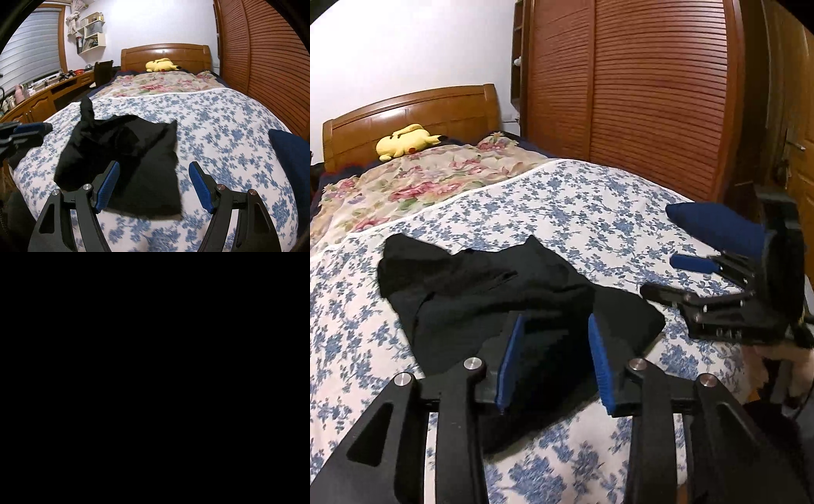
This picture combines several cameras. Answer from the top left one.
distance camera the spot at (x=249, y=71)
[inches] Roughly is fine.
Somewhere near 28 inches.

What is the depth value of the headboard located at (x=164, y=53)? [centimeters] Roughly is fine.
The depth is 172 centimeters.

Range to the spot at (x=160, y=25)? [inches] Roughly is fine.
Depth: 60 inches.

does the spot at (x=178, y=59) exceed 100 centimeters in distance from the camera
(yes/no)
yes

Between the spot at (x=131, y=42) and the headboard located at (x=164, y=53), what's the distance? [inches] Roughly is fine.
Straight line: 26 inches.

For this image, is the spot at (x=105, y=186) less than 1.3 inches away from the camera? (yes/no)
no

